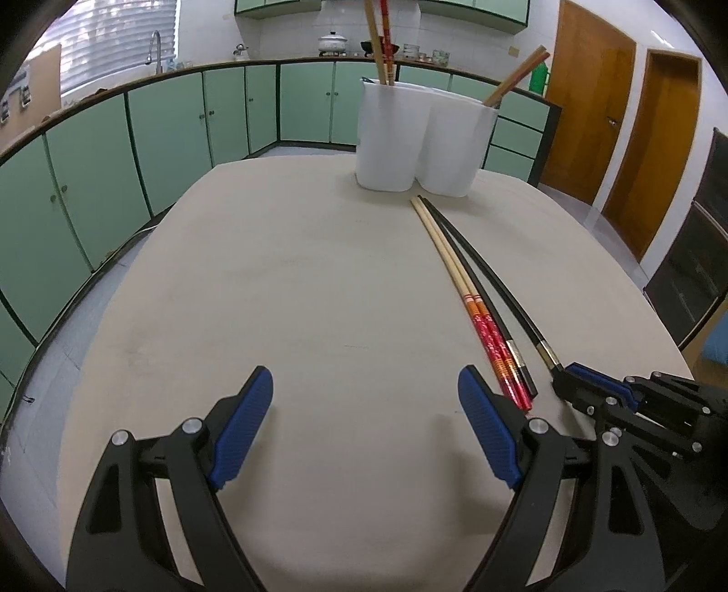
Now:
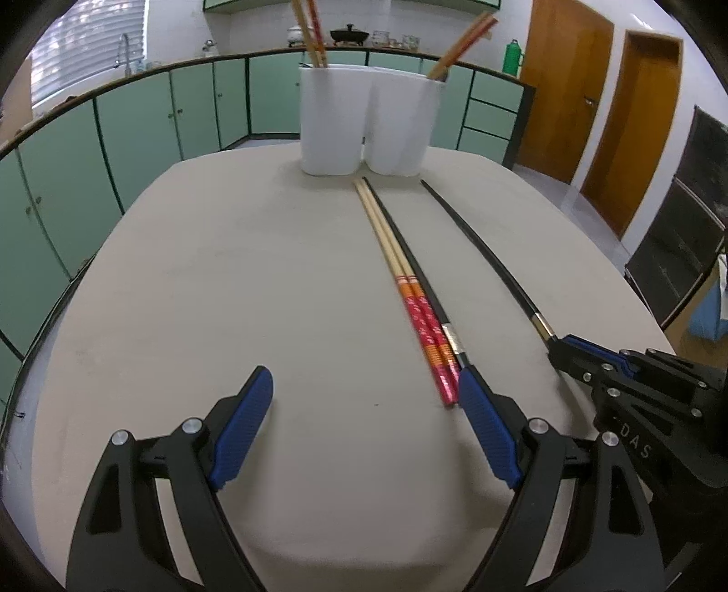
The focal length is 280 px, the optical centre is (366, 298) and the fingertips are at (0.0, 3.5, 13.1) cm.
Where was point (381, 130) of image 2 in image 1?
[437, 150]
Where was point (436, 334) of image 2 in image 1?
[502, 349]
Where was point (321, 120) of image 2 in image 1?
[382, 137]
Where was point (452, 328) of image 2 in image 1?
[514, 344]
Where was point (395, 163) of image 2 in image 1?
[447, 184]
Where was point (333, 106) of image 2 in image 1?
[395, 124]
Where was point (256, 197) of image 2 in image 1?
[316, 208]
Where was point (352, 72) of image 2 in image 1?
[416, 93]
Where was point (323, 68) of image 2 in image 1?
[389, 86]
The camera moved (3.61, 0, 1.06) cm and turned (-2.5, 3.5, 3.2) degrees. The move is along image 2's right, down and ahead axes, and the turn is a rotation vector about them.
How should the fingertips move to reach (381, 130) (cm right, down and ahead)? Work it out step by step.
Match in image 1: (437, 150)
Lens distortion: too large to triangulate
Estimated depth: about 25.5 cm
Right of the camera: about 1.6 cm
Down from the camera: about -17.7 cm
From the fingertips = (right, down, depth) - fingertips = (1.6, -17.7, 25.5) - (0.0, 3.5, 13.1) = (1.6, -21.2, 12.4) cm
Between the fingers? no
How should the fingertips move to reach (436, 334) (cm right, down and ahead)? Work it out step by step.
Match in image 1: (502, 349)
Lens distortion: too large to triangulate
Estimated depth: about 15.0 cm
Right of the camera = (x - centre x) * depth / focal length = (436 - 366) * 15.0 / 280 = 3.8 cm
Down from the camera = (y - centre y) * depth / focal length = (334 - 298) * 15.0 / 280 = 1.9 cm
From the fingertips = (right, down, depth) - fingertips = (3.8, 1.9, 15.0) - (0.0, 3.5, 13.1) = (3.8, -1.6, 1.9) cm
Between the fingers? no
